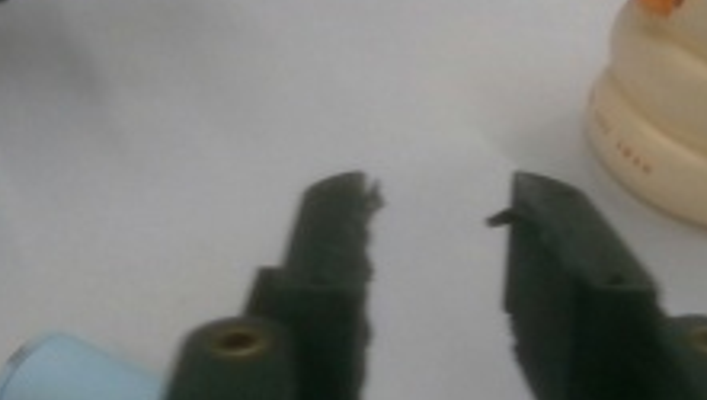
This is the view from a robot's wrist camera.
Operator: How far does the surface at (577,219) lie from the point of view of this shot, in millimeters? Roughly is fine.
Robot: Estimated at 88 mm.
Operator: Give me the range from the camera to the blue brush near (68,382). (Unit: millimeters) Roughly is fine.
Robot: Estimated at 169 mm.
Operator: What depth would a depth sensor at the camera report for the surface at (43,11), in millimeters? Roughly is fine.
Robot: 347 mm or so.
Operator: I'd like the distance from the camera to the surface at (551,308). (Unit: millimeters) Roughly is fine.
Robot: About 79 mm from the camera.
